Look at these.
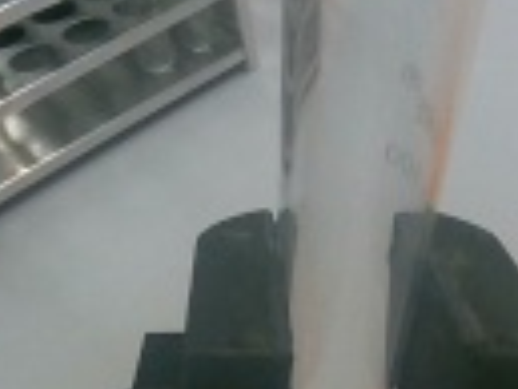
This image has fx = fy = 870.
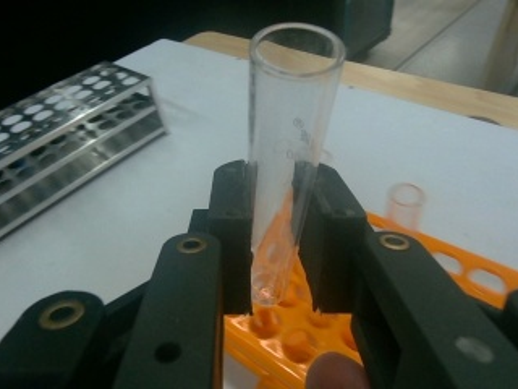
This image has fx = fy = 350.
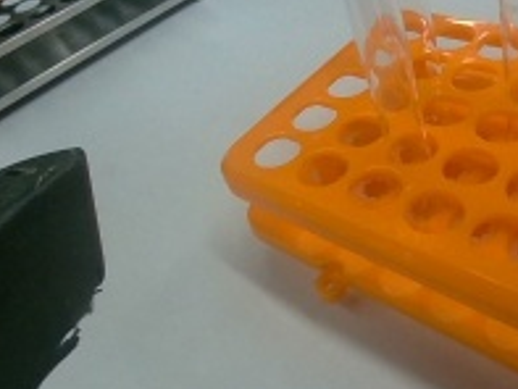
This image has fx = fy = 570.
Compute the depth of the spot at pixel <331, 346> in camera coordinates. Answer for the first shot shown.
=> 7.9 cm
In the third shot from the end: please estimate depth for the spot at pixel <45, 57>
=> 32.2 cm
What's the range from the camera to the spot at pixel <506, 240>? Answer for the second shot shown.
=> 27.6 cm
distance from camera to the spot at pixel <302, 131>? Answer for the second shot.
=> 7.0 cm
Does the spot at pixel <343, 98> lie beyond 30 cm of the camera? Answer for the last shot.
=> No
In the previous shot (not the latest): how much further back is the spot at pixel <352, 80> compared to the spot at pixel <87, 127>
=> 14.0 cm
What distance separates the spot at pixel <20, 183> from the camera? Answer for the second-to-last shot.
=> 32.3 cm
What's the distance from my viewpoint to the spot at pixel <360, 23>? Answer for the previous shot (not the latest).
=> 172.4 cm
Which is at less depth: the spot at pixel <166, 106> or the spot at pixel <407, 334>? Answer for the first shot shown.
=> The spot at pixel <407, 334>
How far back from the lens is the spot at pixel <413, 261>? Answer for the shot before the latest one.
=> 7.1 cm
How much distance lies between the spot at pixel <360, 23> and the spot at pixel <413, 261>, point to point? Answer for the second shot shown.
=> 191.3 cm
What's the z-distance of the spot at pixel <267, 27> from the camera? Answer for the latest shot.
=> 38.8 cm
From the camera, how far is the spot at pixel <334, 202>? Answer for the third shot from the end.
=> 6.9 cm
